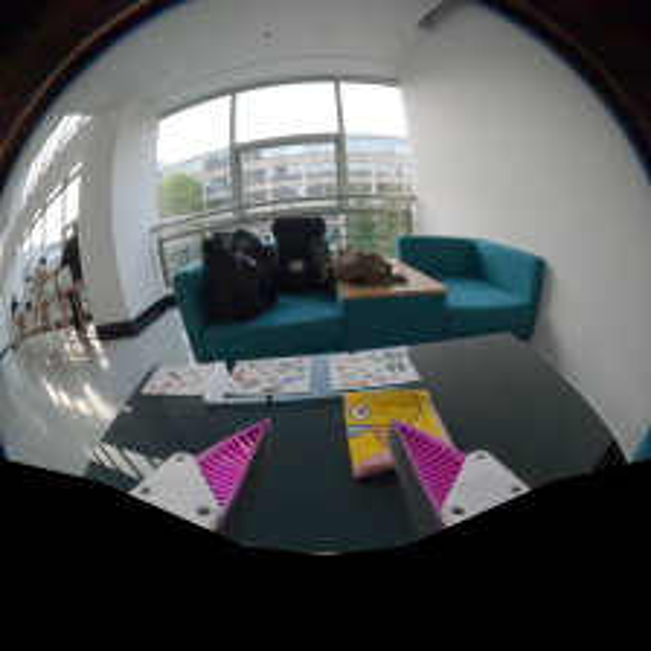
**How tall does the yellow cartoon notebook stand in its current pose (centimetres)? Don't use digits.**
four centimetres

